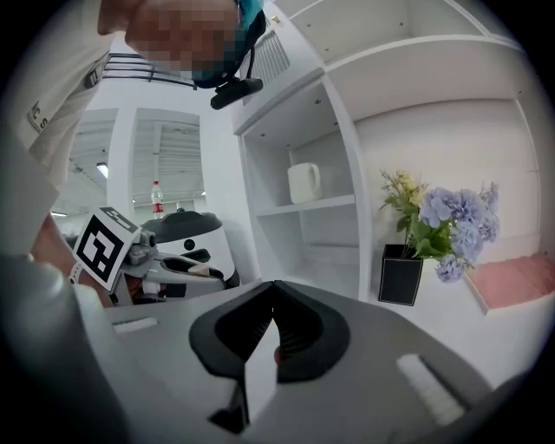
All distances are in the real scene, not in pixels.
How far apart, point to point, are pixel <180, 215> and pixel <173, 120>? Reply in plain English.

The segment joining pixel <180, 215> and pixel <173, 120> has a length of 1549 millimetres.

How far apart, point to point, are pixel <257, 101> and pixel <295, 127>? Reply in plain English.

The segment joining pixel <257, 101> and pixel <295, 127> has a length of 131 millimetres.

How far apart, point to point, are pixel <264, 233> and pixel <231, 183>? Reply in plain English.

The segment joining pixel <264, 233> and pixel <231, 183> has a length of 654 millimetres.

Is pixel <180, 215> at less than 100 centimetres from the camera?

Yes

